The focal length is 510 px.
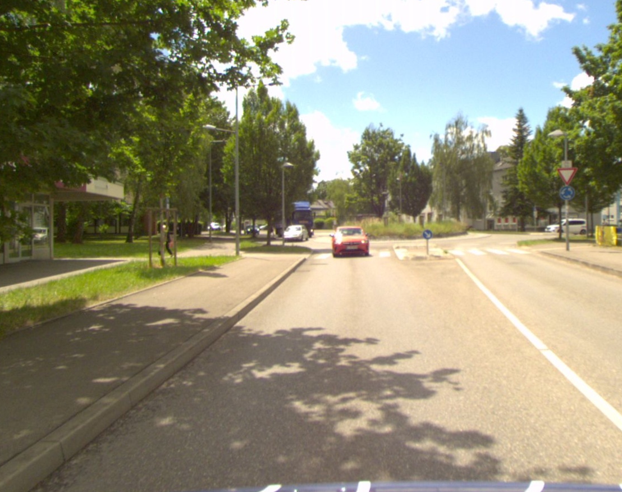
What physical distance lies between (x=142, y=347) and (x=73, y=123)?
3.30 m

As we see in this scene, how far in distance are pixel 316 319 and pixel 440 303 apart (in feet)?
8.72

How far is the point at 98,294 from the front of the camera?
1145 cm

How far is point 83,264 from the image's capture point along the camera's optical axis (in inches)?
841

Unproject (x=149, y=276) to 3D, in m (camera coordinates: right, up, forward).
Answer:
(-4.33, -0.82, 14.69)

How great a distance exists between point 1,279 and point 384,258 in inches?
544

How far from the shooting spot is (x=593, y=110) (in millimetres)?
22860

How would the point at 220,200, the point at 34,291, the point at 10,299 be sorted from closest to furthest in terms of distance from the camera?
the point at 10,299, the point at 34,291, the point at 220,200

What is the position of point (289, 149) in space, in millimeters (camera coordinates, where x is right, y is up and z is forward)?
(-1083, 5855, 31154)

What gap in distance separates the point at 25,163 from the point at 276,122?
1063 inches

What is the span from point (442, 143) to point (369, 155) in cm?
1182

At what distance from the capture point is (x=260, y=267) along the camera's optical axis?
18049 millimetres

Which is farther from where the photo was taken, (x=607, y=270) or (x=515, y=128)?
(x=515, y=128)

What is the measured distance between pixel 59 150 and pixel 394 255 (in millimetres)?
19897

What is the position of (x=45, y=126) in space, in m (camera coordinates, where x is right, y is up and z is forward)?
(-3.52, 1.62, 7.27)

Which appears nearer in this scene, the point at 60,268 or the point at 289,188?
the point at 60,268

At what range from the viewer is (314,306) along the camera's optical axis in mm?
10418

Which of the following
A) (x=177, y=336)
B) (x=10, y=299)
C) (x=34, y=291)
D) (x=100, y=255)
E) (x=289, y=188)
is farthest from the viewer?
(x=289, y=188)

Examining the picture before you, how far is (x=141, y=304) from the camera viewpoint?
10226mm

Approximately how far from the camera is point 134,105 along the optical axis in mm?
7804

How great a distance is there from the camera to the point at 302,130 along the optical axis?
3218 centimetres

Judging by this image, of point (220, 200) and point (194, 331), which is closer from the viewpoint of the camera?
point (194, 331)

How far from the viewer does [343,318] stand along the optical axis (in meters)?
8.99
